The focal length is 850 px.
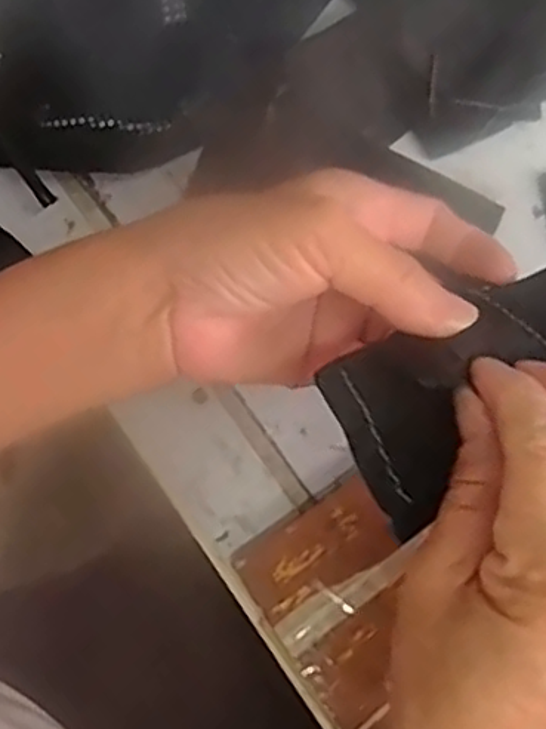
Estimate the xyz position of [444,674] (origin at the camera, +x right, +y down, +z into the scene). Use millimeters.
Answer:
(41, 75, 212)

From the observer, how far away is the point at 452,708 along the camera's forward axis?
0.212 m

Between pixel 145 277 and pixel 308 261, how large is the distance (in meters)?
0.049

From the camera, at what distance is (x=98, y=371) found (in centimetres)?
27.0

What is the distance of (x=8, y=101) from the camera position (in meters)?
0.359

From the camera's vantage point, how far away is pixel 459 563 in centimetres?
22.2

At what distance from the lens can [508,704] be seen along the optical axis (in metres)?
0.203

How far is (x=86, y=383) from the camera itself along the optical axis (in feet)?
0.895

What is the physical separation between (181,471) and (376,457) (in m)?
0.159

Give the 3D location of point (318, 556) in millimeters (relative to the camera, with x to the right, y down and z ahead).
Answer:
(19, 81, 367)

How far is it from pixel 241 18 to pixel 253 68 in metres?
0.023

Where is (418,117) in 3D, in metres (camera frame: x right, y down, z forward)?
(0.070, -0.120, 0.406)

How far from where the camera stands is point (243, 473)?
0.385 metres

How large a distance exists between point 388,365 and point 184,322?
6.4 centimetres

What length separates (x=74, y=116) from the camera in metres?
0.355

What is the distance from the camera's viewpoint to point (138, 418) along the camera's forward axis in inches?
15.19
